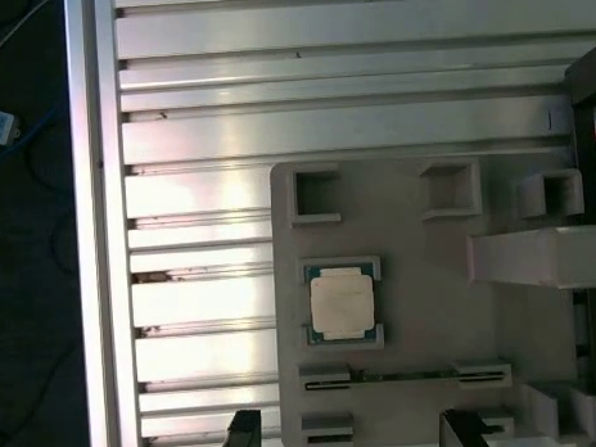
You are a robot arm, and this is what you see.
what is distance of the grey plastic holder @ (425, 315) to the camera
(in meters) Its depth is about 0.362 meters.
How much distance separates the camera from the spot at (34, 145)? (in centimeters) Looks like 121.0 centimeters.
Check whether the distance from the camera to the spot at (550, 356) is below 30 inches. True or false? true
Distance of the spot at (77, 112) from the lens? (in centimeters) Looks like 38.0 centimeters.
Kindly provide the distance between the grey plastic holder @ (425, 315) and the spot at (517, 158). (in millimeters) Approximately 133 millimeters.
